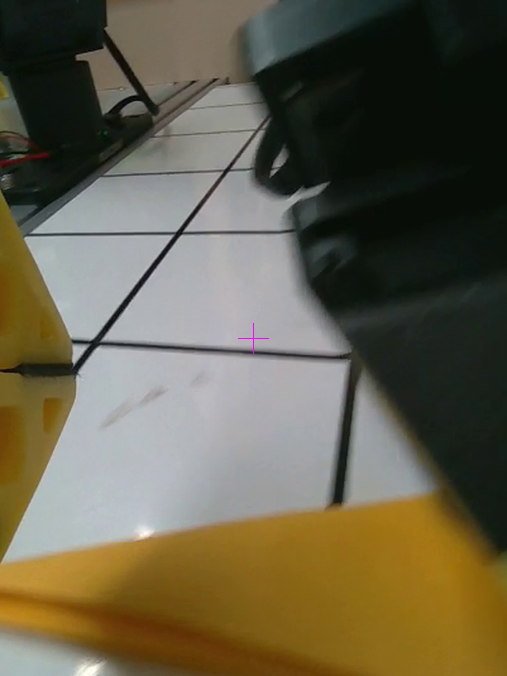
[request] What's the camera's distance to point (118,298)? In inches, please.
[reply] 8.7
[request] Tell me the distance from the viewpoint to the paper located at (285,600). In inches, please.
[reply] 4.2
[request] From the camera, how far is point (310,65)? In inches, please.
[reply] 2.5
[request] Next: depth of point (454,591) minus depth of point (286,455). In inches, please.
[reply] -1.4
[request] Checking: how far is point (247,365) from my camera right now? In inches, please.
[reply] 6.9
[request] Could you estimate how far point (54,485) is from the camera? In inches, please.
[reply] 5.5
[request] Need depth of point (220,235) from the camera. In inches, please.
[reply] 10.4
